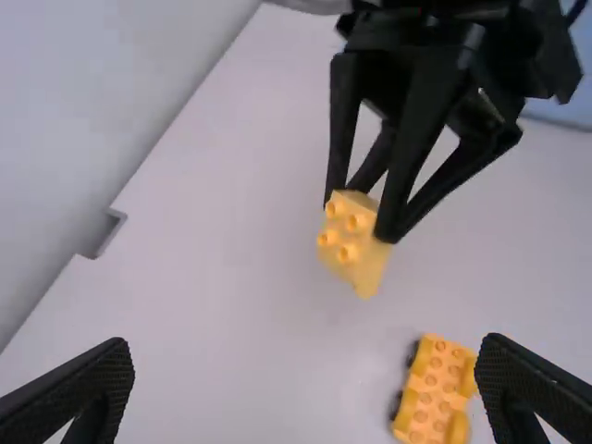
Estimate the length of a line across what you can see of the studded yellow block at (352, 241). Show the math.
True size ≈ 3.5 cm
Edges: (321, 231), (388, 254)
Apparent size = √((388 - 321)² + (254 - 231)²) = 71 px
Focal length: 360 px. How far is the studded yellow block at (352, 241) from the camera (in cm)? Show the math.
Distance = focal length · true size / apparent size = 360 · 3.5 / 71 = 17.7 cm
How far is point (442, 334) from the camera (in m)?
0.354
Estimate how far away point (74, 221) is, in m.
0.432
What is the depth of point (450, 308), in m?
0.364
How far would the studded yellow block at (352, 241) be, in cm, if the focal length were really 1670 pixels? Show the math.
Distance = focal length · true size / apparent size = 1670 · 3.5 / 71 = 82.3 cm
